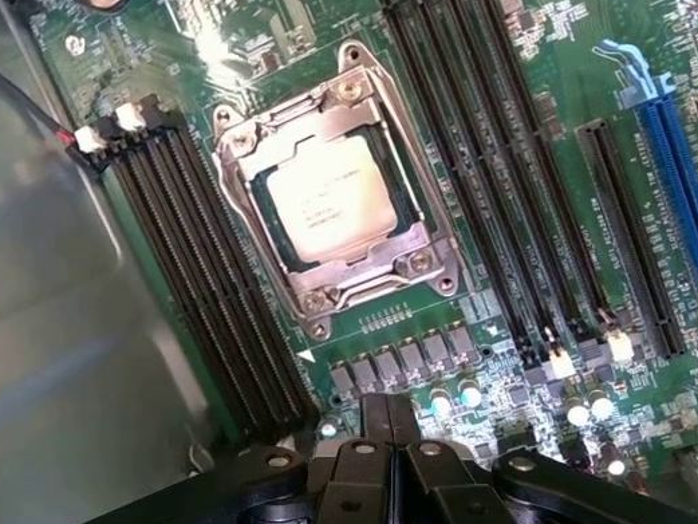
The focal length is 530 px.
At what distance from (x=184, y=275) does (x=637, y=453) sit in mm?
200

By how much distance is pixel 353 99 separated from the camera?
0.633ft

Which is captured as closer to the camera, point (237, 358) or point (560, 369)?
point (560, 369)

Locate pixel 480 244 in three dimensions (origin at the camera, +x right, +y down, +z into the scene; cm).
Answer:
(4.9, -0.7, 19.7)

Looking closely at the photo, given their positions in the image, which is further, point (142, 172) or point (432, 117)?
point (142, 172)

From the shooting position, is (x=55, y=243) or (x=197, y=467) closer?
(x=55, y=243)

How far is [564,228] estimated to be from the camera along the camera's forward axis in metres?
0.191

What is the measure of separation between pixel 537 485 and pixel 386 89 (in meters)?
0.146

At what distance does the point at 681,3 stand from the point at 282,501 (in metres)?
0.195

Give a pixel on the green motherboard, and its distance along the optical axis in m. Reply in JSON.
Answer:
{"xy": [480, 341], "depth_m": 0.211}

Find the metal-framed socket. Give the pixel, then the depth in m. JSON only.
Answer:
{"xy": [334, 288], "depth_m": 0.211}

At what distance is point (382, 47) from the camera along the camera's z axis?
19.3 centimetres

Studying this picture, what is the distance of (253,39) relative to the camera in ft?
0.661

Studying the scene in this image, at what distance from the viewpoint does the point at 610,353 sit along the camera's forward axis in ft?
0.615

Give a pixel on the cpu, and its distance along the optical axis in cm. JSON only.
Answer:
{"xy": [326, 196], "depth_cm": 20.1}

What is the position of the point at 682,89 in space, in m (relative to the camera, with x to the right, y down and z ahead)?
(0.114, -0.059, 0.180)

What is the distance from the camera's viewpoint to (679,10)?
175 mm

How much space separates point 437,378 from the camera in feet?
0.709

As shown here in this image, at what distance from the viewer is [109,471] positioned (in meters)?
0.180

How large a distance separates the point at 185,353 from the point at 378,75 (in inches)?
5.70
